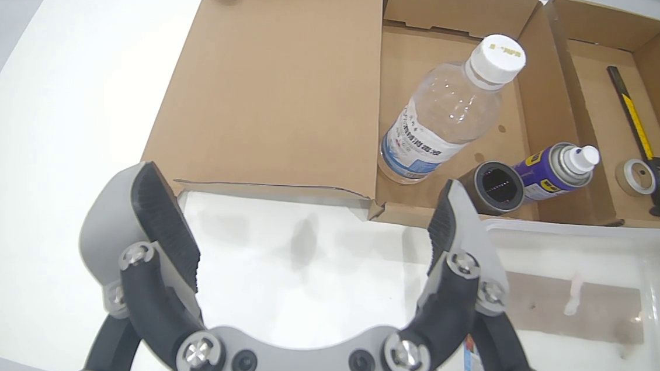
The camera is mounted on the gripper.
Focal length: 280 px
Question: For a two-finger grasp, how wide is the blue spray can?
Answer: 42 millimetres.

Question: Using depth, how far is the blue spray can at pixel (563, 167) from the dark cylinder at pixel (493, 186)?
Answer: 59 millimetres.

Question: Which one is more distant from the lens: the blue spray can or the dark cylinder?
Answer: The dark cylinder.

